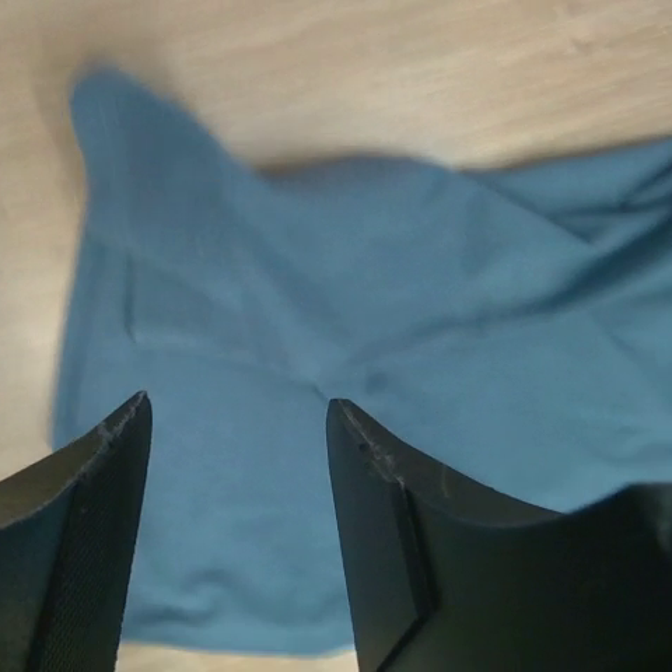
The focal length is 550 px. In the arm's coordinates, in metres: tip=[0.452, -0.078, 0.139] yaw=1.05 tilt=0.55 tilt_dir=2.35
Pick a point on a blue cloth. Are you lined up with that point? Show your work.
Blue cloth: at (507, 314)
Where the gripper would land: (201, 289)
Offset right in the picture ≈ 0.166 m
Offset up in the picture ≈ -0.021 m
Picture right, in the arm's axes = (cos(yaw), sin(yaw)) = (cos(1.05), sin(1.05)) = (0.498, 0.867)
Picture up, in the arm's axes = (-sin(yaw), cos(yaw)) = (-0.867, 0.498)
Move = offset right × picture right + offset up × picture up = 0.166 × (0.498, 0.867) + (-0.021) × (-0.867, 0.498) = (0.101, 0.133) m
Goal = tip + move = (0.452, -0.078) + (0.101, 0.133) = (0.553, 0.055) m
Distance to move = √(0.101² + 0.133²) = 0.167 m
Lined up (within 0.02 m)? 0.167 ≥ 0.02, so no
